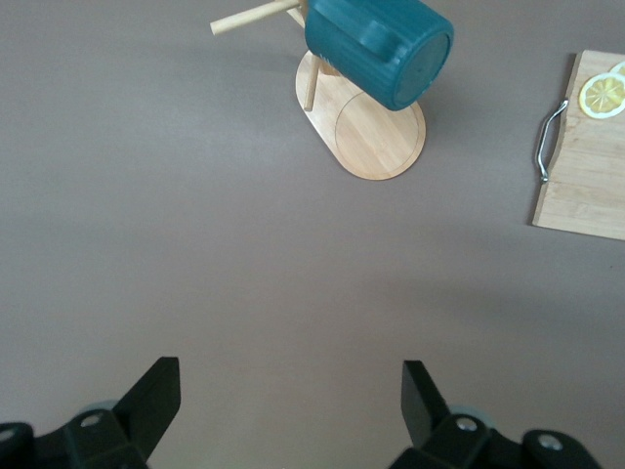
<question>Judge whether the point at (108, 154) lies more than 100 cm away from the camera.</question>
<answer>no</answer>
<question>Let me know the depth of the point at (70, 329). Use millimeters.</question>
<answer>The point at (70, 329) sits about 651 mm away.</answer>
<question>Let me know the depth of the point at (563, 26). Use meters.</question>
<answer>About 0.507 m.</answer>
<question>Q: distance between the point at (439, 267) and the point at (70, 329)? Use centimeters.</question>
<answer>It comes to 62.9 cm.</answer>
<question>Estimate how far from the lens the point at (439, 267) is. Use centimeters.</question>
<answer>It's about 57.7 cm away.</answer>
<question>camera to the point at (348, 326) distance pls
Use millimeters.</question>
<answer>605 mm or so.</answer>
